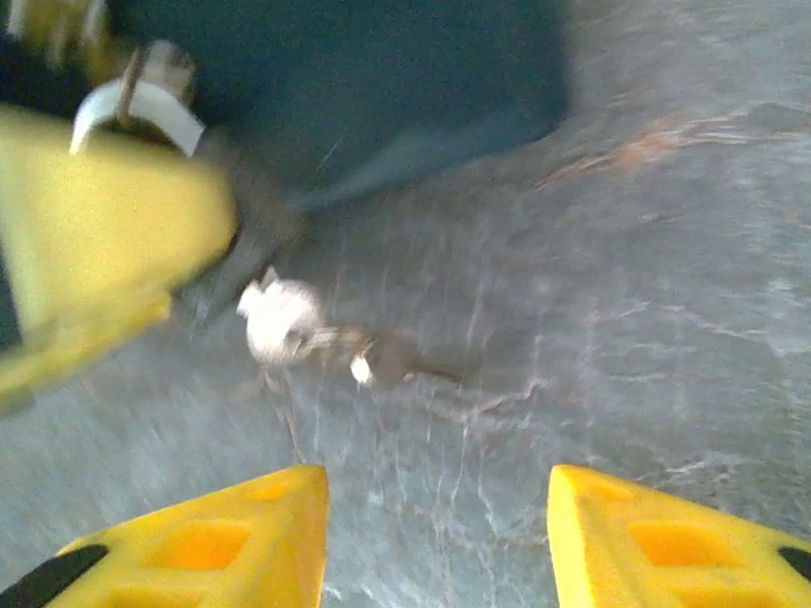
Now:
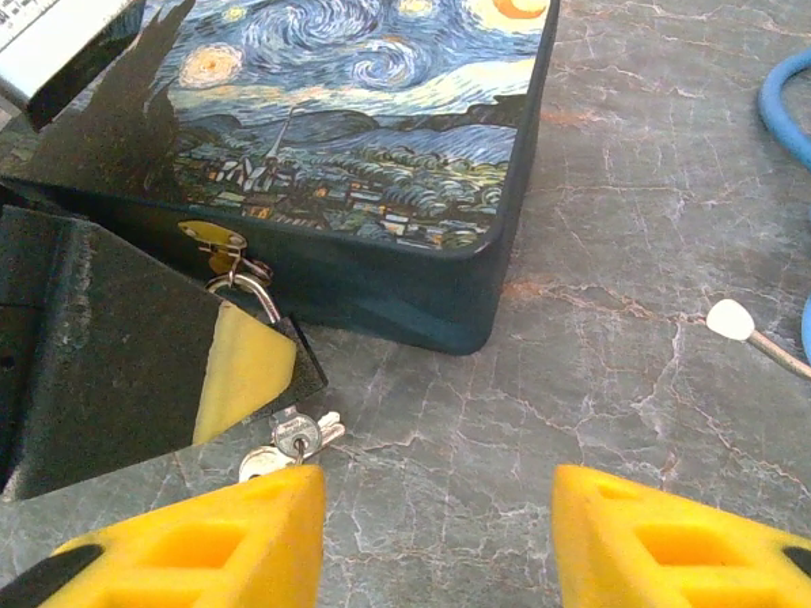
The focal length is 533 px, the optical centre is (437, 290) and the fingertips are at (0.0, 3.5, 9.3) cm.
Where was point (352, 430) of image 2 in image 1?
[458, 389]
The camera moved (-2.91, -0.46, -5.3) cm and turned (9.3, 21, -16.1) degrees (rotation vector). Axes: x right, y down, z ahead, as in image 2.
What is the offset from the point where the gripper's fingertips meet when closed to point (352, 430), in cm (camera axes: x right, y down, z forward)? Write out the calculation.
Match in image 1: (458, 389)
Lens distortion: small
Corrected for the turn = (458, 389) rotated by (-9.3, -21, 16.1) degrees = (209, 465)
Parallax in x = 209 - 352 = -143 px
Pixels from centre = 209 - 437 = -228 px
Depth = (focal length * move right - pixels from centre * move ahead) / parallax = (533 * (-2.91) - (-228) * (-5.3)) / (-143) = (-1551.03 - 1208.4) / (-143) = -2759.43 / (-143) = 19.3 cm
Right of the camera = (x - centre x) * depth / focal length = (352 - 437) * 19.3 / 533 = -3.1 cm
Down from the camera = (y - centre y) * depth / focal length = (430 - 290) * 19.3 / 533 = 5.1 cm
From the fingertips = (right, down, depth) - fingertips = (-3.1, 5.1, 19.3) - (0.0, 3.5, 9.3) = (-3.1, 1.6, 10.0) cm
Between the fingers? no
